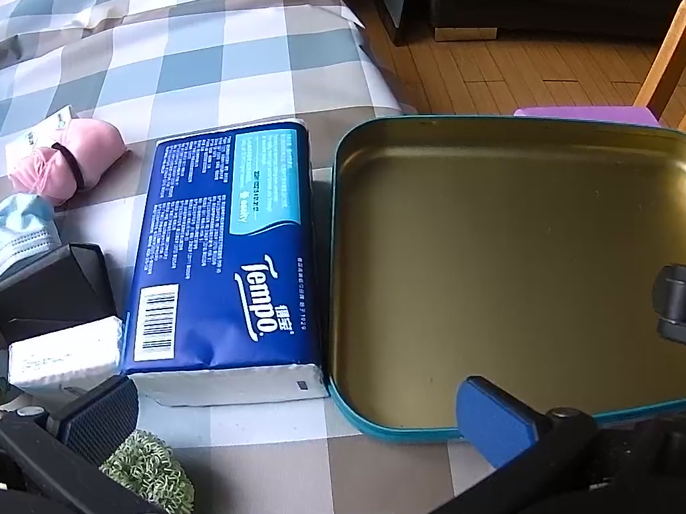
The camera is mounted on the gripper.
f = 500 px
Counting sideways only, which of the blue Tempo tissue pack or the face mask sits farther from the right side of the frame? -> The face mask
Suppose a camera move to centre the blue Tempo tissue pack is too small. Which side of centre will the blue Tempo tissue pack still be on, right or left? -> Left
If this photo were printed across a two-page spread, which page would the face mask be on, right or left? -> Left
